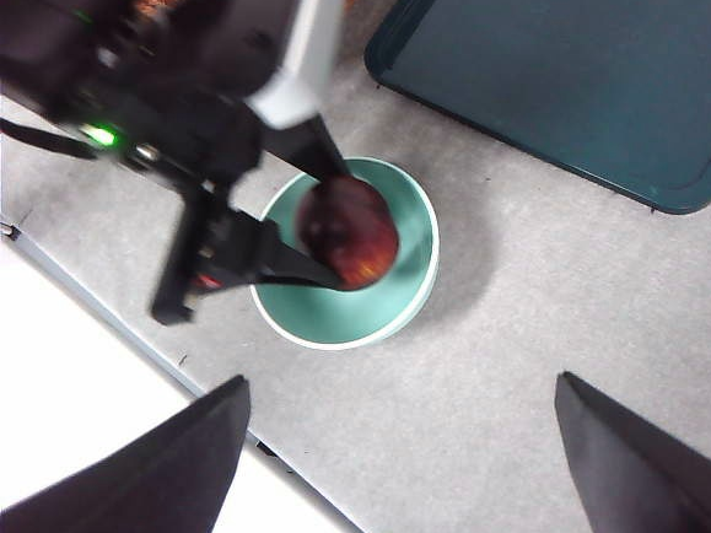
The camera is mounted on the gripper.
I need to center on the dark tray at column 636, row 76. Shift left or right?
The dark tray at column 636, row 76? right.

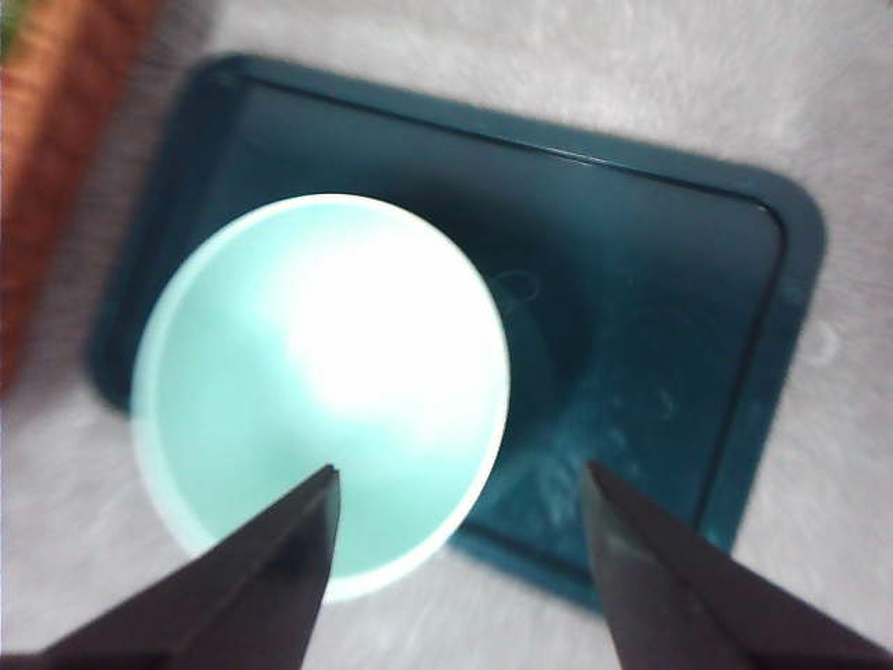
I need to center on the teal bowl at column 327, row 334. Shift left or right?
The teal bowl at column 327, row 334? left.

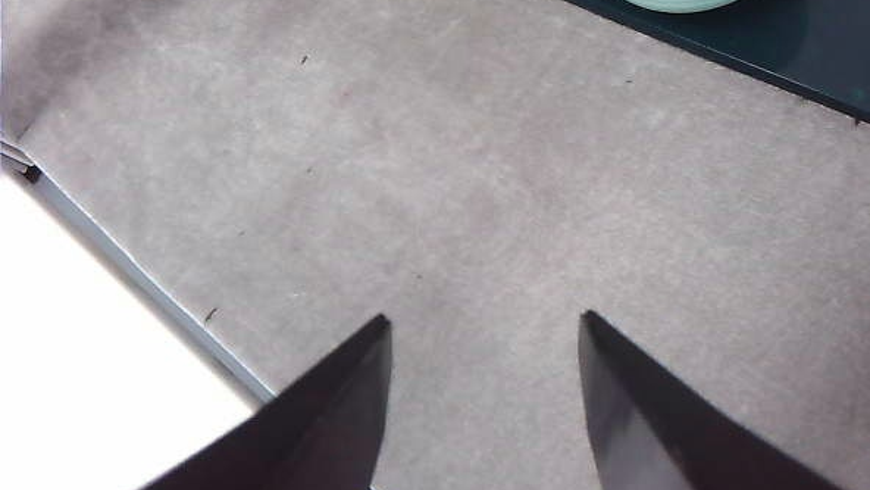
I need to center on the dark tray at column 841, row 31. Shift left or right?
The dark tray at column 841, row 31? right.

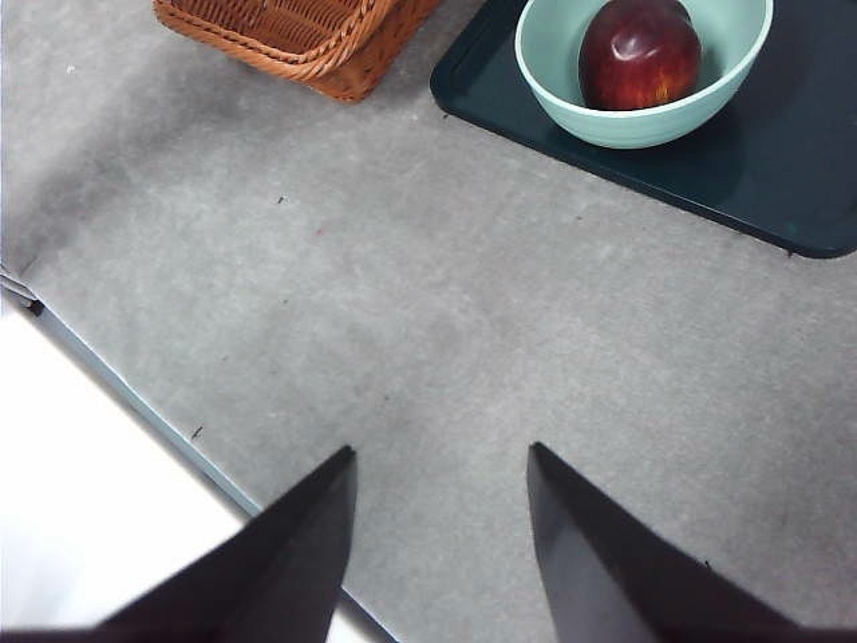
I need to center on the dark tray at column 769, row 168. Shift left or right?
The dark tray at column 769, row 168? right.

